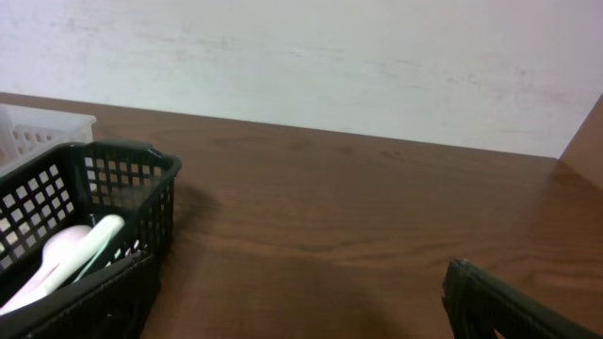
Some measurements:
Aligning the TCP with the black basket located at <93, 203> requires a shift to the left.
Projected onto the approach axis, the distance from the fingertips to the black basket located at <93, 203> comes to 20.9 centimetres.
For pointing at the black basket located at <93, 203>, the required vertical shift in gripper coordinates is down.
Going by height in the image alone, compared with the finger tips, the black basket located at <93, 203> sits higher.
